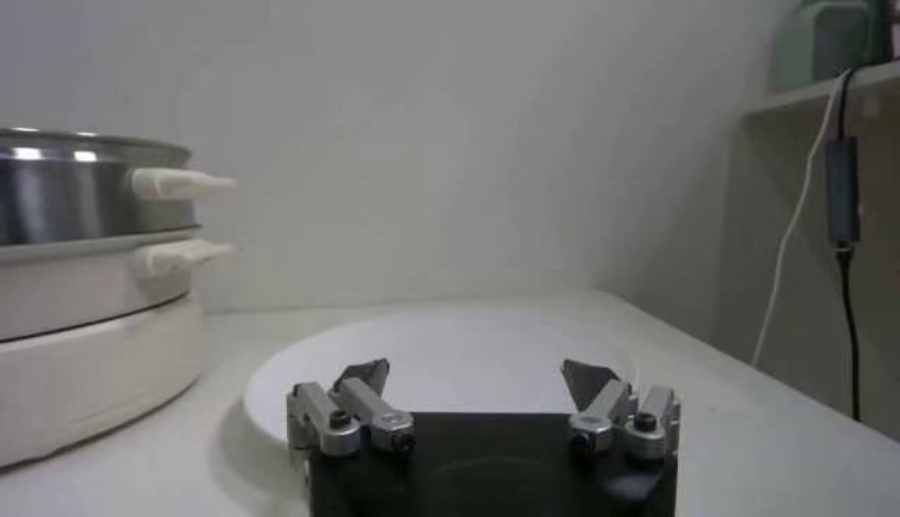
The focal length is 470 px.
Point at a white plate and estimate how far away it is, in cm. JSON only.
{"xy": [476, 357], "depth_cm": 45.3}
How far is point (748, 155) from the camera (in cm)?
72.5
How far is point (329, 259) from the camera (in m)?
0.725
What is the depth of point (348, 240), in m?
0.721
